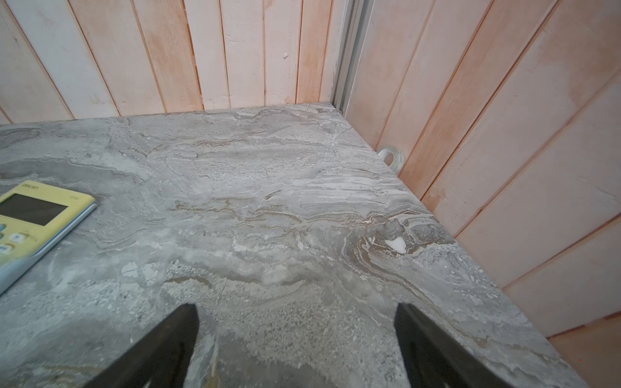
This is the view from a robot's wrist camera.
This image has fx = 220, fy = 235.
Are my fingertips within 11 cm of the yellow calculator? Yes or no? No.
